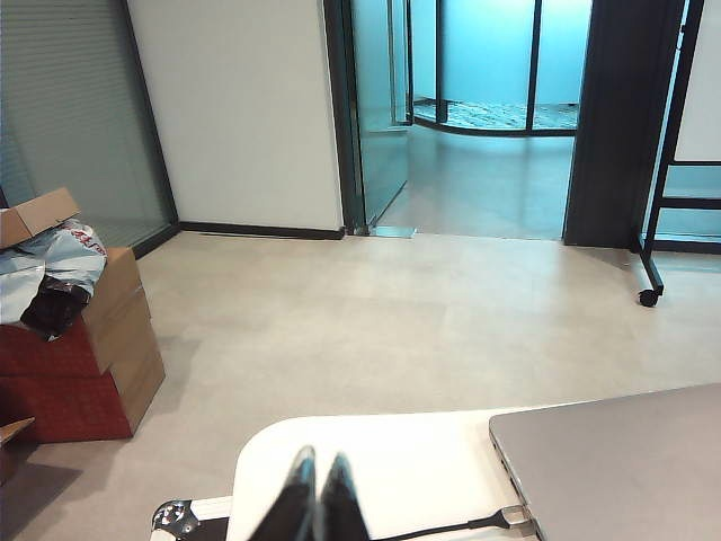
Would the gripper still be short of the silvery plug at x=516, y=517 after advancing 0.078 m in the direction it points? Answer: Yes
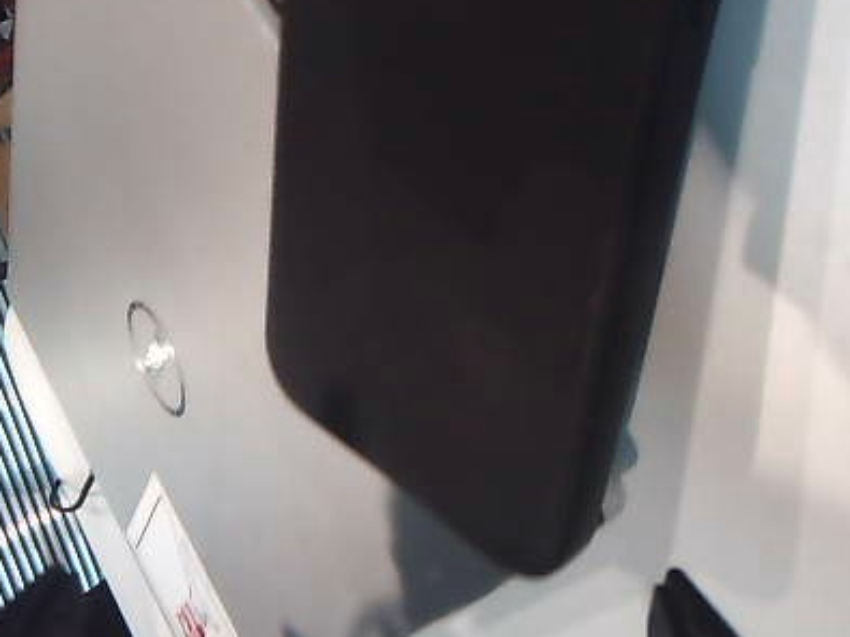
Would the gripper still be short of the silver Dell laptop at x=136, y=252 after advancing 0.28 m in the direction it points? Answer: No
